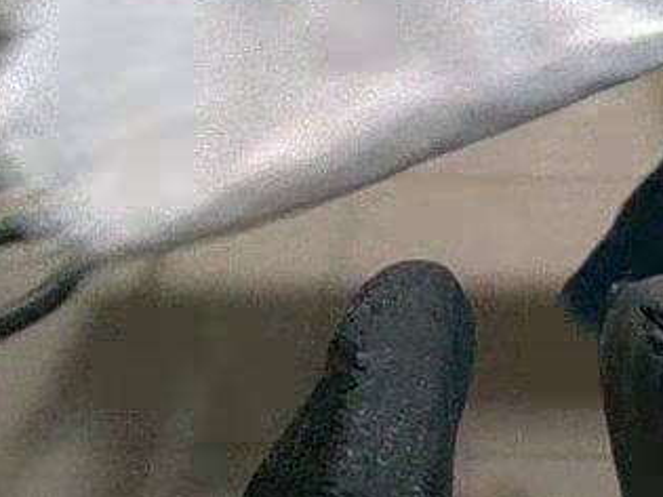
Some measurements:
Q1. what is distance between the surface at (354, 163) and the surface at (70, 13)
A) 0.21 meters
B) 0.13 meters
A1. B

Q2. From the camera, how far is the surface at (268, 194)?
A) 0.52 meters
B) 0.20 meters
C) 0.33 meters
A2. C

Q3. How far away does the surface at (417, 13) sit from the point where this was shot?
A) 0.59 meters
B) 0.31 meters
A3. B

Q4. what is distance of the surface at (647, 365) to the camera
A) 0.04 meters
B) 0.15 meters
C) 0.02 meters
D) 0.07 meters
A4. D

